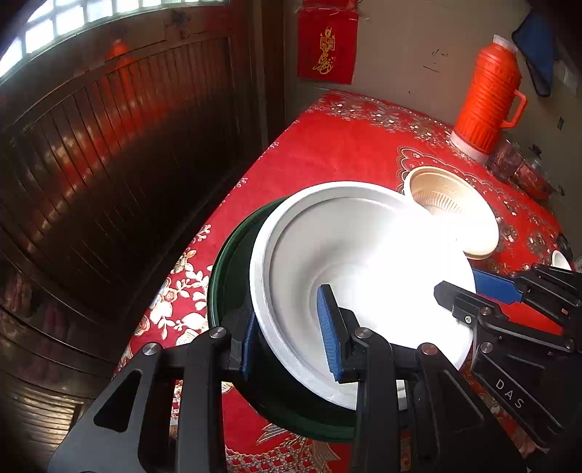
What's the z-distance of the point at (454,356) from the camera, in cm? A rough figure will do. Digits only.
9
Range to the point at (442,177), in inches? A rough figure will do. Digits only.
10
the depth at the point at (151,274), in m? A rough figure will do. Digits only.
0.44
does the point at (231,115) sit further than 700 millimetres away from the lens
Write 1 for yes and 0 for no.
0
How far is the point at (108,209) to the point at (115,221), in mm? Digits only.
30
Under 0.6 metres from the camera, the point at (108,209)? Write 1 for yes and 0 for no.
1
